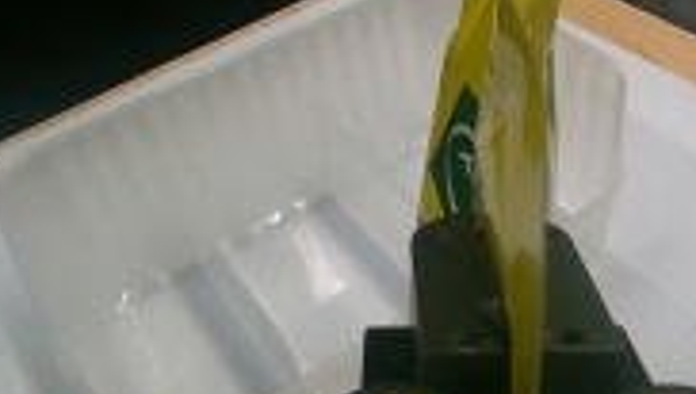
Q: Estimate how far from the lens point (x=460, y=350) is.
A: 7.9 centimeters
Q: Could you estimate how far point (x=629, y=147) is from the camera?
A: 42.6 centimeters
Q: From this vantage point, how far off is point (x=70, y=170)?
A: 36.3 centimeters
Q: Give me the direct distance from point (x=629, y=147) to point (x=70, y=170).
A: 27.2 centimeters
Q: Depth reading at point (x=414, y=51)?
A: 42.3 centimeters
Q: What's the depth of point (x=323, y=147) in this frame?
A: 42.0 centimeters
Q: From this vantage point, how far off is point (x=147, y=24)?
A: 140.7 centimeters
